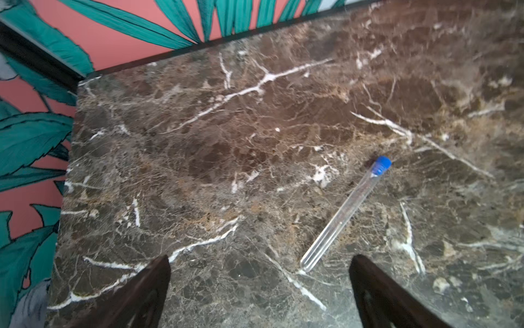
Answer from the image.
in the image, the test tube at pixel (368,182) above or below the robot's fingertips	above
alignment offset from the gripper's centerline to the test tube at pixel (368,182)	right 140 millimetres / down 41 millimetres
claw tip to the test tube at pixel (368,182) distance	197 millimetres
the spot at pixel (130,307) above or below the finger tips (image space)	below
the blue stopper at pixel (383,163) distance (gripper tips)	202 millimetres
